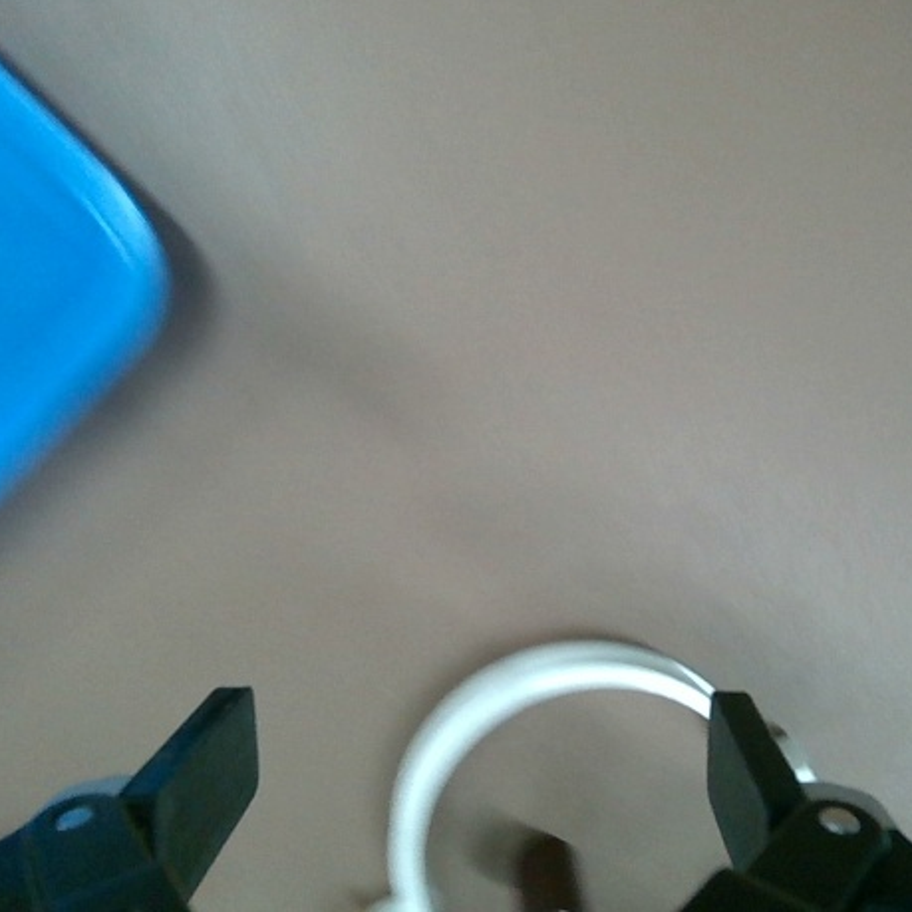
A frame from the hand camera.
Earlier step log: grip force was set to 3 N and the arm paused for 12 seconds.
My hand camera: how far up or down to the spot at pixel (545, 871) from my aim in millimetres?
Down: 137 millimeters
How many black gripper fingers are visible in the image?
Two fingers.
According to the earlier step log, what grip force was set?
3 N
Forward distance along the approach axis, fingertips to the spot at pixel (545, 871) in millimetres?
155 millimeters
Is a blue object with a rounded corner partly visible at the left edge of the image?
Yes, it is.
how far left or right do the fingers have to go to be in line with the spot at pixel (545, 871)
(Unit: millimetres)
Right: 16 millimeters
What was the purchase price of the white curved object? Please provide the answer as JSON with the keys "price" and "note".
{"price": null, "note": "The price cannot be determined from the image."}
